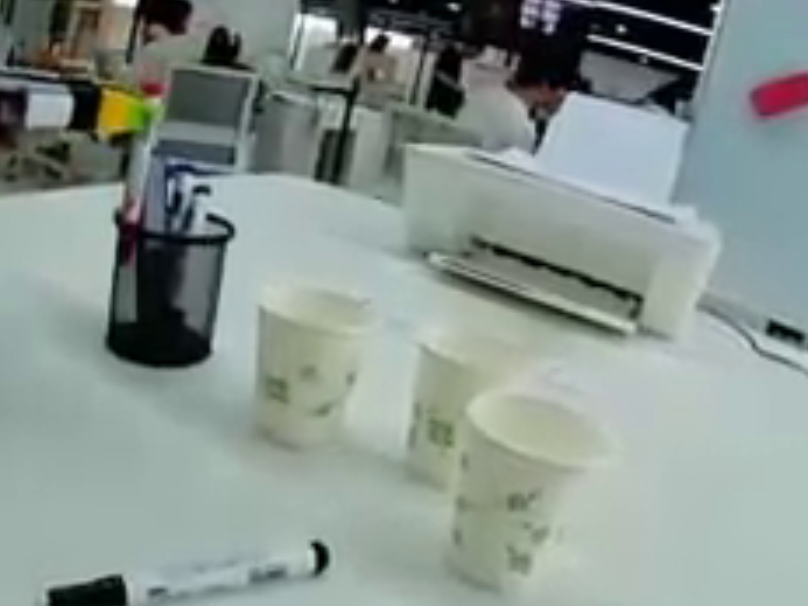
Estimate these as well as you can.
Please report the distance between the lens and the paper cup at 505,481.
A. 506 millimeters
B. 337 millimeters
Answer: B
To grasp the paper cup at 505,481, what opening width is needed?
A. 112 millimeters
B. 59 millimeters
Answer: B
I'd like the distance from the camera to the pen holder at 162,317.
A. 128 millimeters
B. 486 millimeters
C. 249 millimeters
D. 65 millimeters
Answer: B
